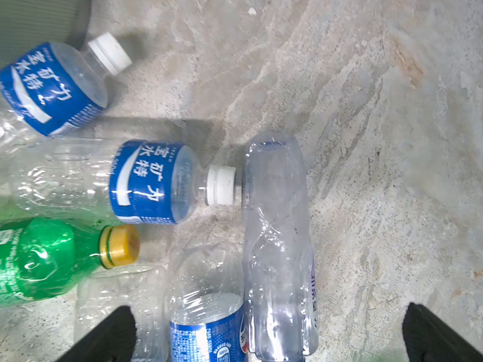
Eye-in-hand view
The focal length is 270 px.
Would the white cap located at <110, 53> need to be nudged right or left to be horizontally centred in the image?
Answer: right
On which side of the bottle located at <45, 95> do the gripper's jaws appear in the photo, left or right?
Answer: right
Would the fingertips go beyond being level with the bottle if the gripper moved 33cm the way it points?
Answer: yes
